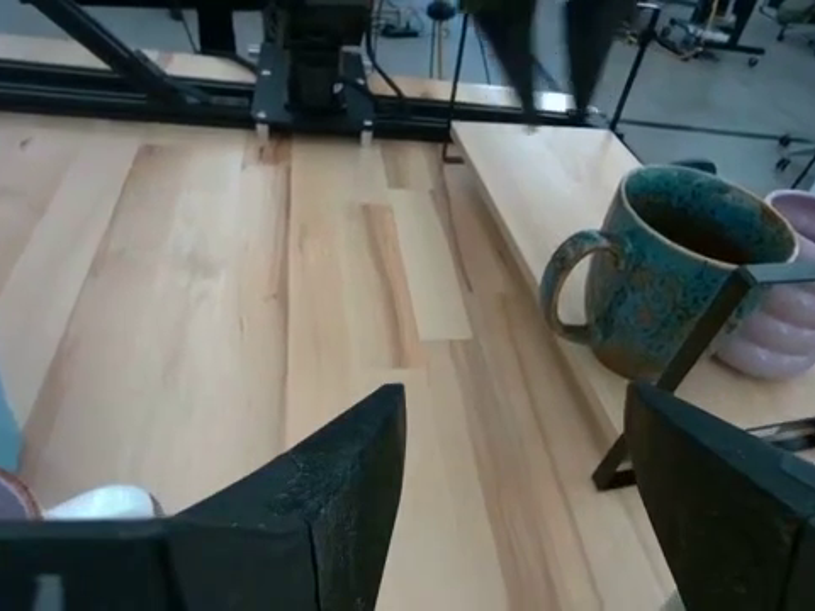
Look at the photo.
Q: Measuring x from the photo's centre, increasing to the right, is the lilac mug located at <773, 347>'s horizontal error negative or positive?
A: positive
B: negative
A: A
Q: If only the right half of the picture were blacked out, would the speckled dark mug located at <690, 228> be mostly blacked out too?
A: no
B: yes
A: B
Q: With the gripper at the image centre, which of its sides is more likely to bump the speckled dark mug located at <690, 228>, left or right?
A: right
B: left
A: A
